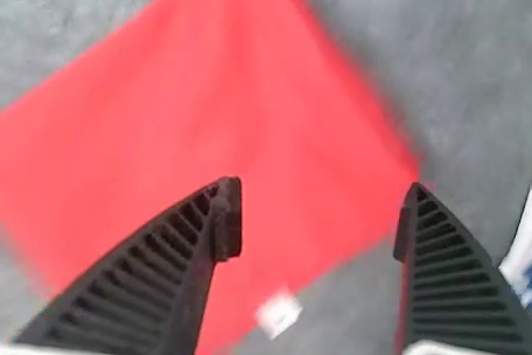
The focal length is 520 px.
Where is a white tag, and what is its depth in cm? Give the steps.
Location: (280, 311)
Opposite edges: (261, 327), (296, 298)
Size in the image = sqrt((296 - 261)^2 + (327 - 298)^2) = 45 px
Physical size ≈ 2.2 cm
Distance = focal length * physical size / size in the image = 520 * 2.2 / 45 = 25.4 cm
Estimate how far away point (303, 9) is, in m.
0.25
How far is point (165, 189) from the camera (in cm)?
25.2
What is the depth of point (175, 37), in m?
0.25
